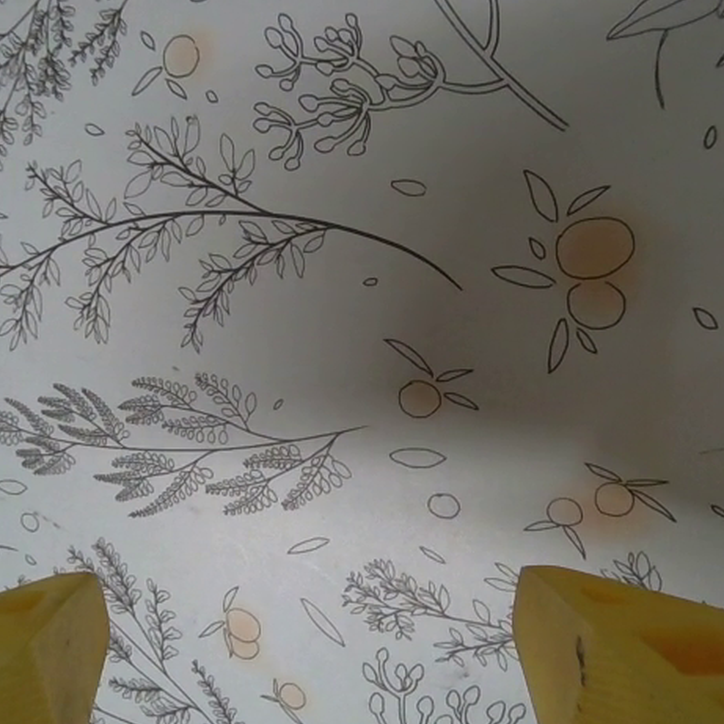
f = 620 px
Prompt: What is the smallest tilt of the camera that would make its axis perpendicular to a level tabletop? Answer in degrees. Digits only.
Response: 19

